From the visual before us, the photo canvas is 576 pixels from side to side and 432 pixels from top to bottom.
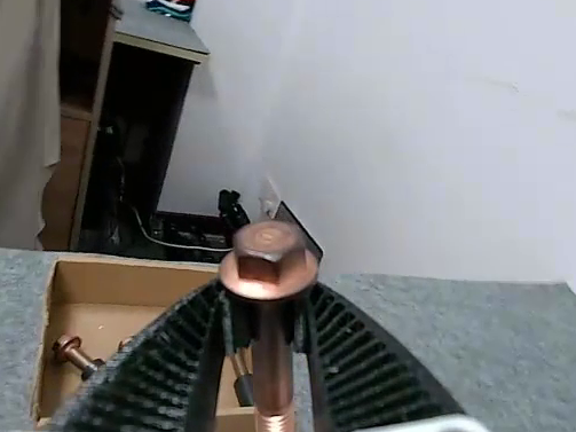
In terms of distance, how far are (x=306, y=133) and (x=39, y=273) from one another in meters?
0.96

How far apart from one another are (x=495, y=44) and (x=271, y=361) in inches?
33.34

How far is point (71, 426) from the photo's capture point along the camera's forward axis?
81 mm

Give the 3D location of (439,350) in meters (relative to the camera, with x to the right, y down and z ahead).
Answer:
(0.150, 0.133, 0.526)

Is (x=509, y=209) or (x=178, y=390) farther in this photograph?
(x=509, y=209)

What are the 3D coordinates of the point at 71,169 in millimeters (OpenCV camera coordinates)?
(-527, -115, 1263)

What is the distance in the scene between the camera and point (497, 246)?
2.674ft

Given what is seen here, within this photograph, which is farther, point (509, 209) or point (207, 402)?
point (509, 209)

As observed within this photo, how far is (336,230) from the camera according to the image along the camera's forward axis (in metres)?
1.23

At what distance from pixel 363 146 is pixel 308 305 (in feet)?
3.47

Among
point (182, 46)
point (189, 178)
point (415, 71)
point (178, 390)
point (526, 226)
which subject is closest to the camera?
point (178, 390)

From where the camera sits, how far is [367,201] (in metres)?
1.12

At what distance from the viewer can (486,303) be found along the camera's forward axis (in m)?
0.63

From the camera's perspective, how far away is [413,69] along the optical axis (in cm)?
100.7

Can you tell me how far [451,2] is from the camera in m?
0.92

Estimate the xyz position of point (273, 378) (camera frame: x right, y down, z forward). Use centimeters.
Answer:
(-0.4, 4.0, 13.2)

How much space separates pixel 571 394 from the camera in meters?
0.51

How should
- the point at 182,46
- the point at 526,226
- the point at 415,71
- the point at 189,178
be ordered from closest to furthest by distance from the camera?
1. the point at 526,226
2. the point at 415,71
3. the point at 182,46
4. the point at 189,178

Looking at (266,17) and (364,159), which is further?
(266,17)

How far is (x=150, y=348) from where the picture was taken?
0.10 meters

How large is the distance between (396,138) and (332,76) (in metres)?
0.32

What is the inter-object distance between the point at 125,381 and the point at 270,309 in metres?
0.04

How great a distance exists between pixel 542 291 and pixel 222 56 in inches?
49.79
